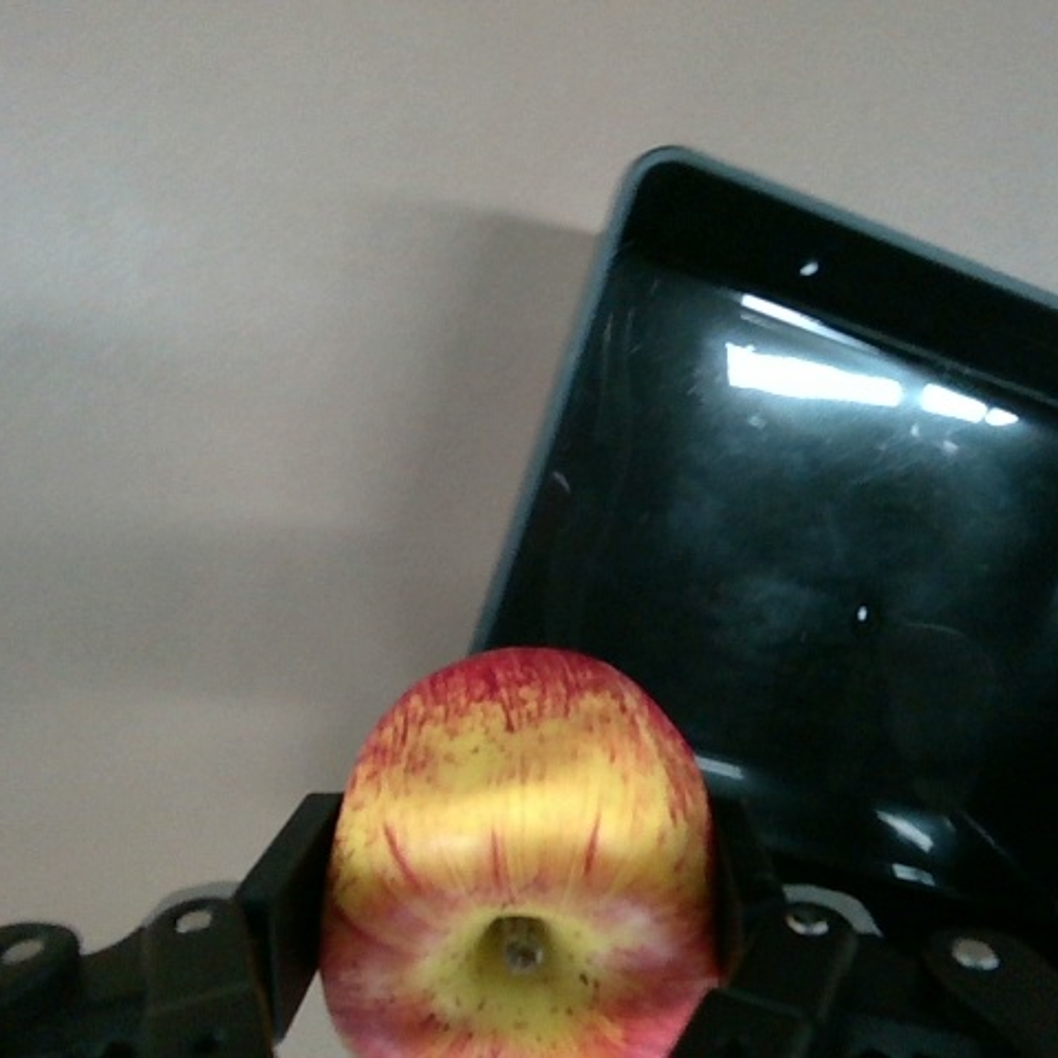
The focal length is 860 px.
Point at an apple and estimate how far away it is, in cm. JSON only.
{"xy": [516, 858], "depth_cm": 12.1}
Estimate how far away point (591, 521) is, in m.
0.34
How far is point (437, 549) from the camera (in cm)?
33.8
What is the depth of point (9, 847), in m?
0.35
